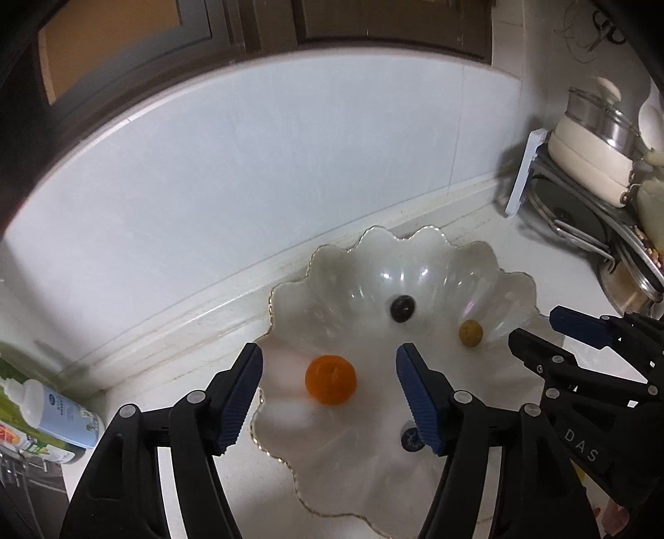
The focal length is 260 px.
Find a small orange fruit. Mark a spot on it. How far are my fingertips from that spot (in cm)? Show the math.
Where the fingertips would meet: at (328, 347), depth: about 13.1 cm
Small orange fruit: at (331, 378), depth: about 19.9 cm
Ahead = object depth - fingertip depth = 19.9 - 13.1 = 6.8 cm
Right of the fingertips: about 0.2 cm
Down from the fingertips: about 4.5 cm
Straight-line distance = sqrt(ahead^2 + right^2 + down^2) = sqrt(6.8^2 + 0.2^2 + 4.5^2) = 8.2 cm
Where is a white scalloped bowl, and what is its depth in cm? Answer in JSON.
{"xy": [415, 257], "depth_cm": 26.5}
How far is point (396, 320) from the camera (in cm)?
25.4
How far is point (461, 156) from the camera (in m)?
0.297
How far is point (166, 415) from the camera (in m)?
0.066
